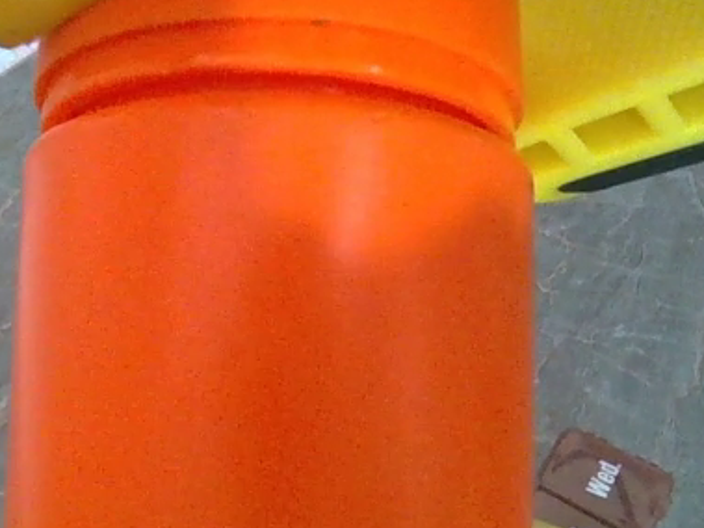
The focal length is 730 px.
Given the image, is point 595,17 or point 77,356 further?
point 595,17

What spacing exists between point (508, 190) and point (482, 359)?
1.5cm

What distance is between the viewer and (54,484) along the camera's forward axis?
0.188 ft

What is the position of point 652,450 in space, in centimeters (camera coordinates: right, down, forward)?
(11.5, 7.3, 29.6)

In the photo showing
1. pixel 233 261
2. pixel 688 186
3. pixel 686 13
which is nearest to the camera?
pixel 233 261

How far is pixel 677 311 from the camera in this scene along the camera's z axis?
338mm

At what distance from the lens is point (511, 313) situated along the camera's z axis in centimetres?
6.6

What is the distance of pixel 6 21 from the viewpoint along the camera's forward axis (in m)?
0.06

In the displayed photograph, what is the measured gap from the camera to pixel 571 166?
99mm

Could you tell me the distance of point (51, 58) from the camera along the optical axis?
0.206 feet

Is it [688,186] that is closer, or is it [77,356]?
[77,356]

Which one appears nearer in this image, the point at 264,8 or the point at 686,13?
the point at 264,8

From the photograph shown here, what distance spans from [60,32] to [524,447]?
56mm

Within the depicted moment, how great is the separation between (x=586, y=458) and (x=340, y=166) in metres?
0.24

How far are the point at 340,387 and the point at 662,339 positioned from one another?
0.998 ft

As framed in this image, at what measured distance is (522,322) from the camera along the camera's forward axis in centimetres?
6.9

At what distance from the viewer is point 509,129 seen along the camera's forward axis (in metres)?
0.07

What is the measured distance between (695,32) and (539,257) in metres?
0.29

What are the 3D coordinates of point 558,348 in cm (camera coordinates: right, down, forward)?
(8.8, 3.7, 32.8)

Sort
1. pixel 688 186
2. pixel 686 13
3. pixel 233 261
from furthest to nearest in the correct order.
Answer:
pixel 688 186
pixel 686 13
pixel 233 261

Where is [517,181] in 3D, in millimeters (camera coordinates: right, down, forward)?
(14, -7, 67)

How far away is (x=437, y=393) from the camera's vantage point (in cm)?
5.9

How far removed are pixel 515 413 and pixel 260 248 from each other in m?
0.03
